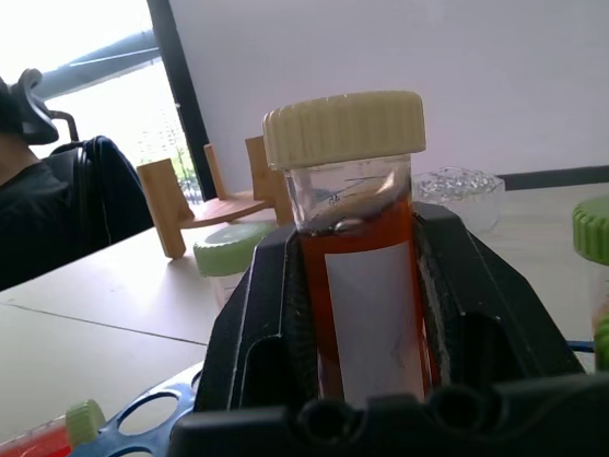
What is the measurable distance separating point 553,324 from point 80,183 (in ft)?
3.41

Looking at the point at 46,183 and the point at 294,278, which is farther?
the point at 46,183

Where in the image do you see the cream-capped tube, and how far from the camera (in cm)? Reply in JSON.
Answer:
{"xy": [353, 270], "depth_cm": 8.2}

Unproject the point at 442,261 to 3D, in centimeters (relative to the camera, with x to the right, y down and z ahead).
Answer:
(2.3, 0.6, 7.3)

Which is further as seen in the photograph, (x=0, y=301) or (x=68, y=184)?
(x=68, y=184)

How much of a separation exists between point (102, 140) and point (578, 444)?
3.489ft

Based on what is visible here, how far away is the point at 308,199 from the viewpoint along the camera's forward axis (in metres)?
0.08

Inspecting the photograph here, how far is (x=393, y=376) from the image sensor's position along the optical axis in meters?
0.09

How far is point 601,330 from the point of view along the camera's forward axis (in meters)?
0.10

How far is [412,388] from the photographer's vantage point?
0.09 metres

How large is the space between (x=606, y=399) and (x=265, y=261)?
55 mm

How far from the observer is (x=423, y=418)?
56mm

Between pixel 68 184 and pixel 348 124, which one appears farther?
pixel 68 184

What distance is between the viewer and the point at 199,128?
102.1cm

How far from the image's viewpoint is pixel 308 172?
0.08 meters

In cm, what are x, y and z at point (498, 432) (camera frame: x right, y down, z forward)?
(2.4, 2.5, 5.2)

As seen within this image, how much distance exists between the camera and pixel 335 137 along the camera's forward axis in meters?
0.07
